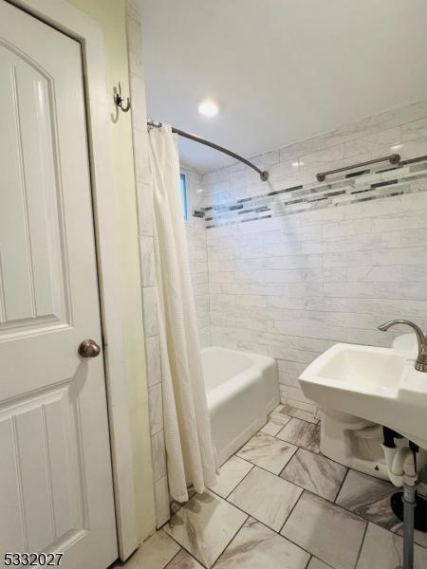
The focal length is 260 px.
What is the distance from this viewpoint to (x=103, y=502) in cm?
100

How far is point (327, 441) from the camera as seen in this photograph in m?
1.64

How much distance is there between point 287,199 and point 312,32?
3.63 ft

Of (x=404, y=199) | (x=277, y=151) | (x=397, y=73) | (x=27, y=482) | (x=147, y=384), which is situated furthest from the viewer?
(x=277, y=151)

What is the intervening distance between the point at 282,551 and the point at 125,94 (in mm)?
1999

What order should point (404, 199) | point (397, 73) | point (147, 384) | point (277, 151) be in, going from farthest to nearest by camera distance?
point (277, 151) → point (404, 199) → point (397, 73) → point (147, 384)

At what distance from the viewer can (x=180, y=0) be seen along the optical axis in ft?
3.31

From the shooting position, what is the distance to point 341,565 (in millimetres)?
1046

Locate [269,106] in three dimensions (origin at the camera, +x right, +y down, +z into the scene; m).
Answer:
(0.35, -1.11, 1.65)

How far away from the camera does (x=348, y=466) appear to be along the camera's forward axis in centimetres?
157

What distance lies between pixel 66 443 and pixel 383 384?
4.47 ft

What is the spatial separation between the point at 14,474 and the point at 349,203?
7.36 ft

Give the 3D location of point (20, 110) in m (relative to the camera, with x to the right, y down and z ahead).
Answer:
(-0.58, -0.52, 0.79)

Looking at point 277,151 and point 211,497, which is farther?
point 277,151

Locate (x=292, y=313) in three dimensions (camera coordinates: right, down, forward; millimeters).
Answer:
(661, 242, 2193)

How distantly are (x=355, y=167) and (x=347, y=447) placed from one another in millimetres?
1800

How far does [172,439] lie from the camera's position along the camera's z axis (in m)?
1.20

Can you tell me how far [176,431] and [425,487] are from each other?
4.47ft

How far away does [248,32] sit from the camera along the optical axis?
44.9 inches

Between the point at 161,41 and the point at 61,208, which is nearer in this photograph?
the point at 61,208

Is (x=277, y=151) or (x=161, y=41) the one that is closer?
(x=161, y=41)

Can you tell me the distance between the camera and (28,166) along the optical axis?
808 mm

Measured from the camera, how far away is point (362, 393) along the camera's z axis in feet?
2.90
